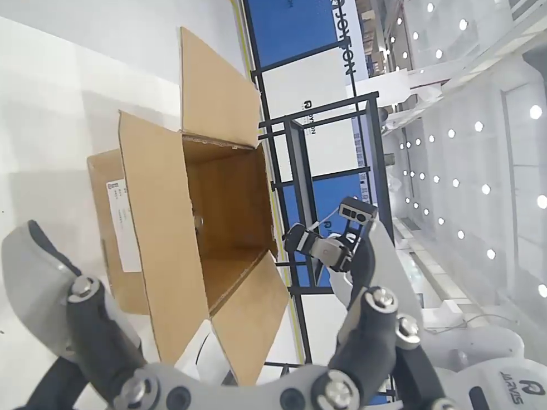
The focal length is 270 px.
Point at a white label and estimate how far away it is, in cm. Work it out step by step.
Pixel: (127, 247)
Endpoints: (115, 180), (132, 272)
Span in pixels = sqrt((132 - 115)**2 + (272 - 180)**2) = 94 px
True span ~ 12.8 cm
Distance from the camera = focal length * true span / span in pixels = 270 * 12.8 / 94 = 36.8 cm
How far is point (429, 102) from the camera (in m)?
4.46
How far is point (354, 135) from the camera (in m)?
2.95
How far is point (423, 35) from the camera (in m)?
4.38
